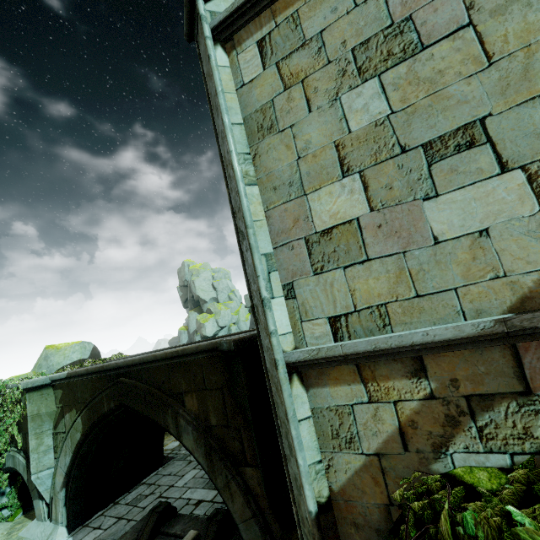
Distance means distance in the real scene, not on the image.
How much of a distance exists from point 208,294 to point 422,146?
47.8 meters

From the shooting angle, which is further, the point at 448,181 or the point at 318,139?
the point at 318,139

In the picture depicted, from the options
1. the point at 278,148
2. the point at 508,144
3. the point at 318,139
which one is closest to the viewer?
the point at 508,144

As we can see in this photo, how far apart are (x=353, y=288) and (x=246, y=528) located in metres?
6.23

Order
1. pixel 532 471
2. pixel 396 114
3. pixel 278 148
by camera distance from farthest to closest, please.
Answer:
pixel 278 148 → pixel 396 114 → pixel 532 471

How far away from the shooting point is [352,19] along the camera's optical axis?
2.98 meters

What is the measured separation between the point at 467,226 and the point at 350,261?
105 cm

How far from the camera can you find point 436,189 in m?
2.51

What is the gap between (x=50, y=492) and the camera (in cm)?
933

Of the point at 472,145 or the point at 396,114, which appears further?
the point at 396,114

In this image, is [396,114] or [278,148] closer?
[396,114]

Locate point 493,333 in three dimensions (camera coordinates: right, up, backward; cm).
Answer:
(179, -51, -216)

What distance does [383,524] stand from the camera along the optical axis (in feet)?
8.36

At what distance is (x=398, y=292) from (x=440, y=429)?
1.25 m

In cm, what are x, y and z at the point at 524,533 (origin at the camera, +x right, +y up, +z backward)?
(137, -142, -146)

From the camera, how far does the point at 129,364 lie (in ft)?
25.4

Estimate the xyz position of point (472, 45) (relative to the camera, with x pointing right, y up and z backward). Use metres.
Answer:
(1.84, 2.04, -2.45)

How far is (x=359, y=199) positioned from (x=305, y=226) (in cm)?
65

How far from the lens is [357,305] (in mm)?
2773

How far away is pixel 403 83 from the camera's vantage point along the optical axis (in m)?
2.70

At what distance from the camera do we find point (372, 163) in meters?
2.79

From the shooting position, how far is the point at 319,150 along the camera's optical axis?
10.0ft

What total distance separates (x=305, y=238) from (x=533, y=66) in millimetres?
2387
